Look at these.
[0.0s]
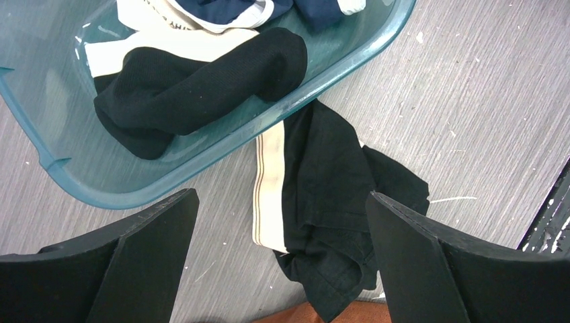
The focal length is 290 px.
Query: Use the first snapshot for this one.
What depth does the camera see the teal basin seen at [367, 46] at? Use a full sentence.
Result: Along the camera's viewing axis, the teal basin seen at [367, 46] is 0.224 meters out.
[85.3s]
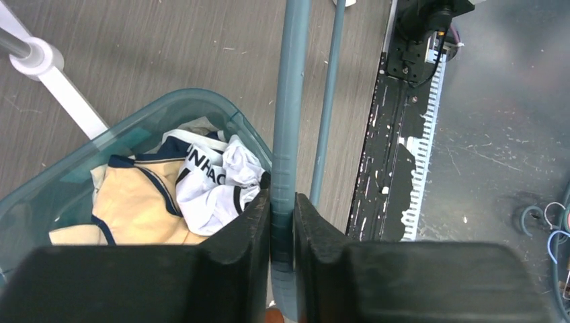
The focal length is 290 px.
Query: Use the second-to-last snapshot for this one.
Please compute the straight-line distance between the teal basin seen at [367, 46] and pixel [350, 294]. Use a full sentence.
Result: The straight-line distance between the teal basin seen at [367, 46] and pixel [350, 294] is 0.208 meters.
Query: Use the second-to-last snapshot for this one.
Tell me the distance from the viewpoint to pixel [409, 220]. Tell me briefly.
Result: The image puts pixel [409, 220] at a depth of 0.101 meters.
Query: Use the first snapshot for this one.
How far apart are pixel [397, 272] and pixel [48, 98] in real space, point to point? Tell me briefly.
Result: The Euclidean distance from pixel [397, 272] to pixel [48, 98] measures 0.413 meters.
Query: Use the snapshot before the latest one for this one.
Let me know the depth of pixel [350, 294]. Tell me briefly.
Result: Along the camera's viewing axis, pixel [350, 294] is 0.255 meters out.
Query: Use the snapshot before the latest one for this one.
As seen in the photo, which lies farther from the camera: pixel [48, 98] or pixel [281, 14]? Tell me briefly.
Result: For pixel [48, 98] versus pixel [281, 14], the deeper object is pixel [48, 98].
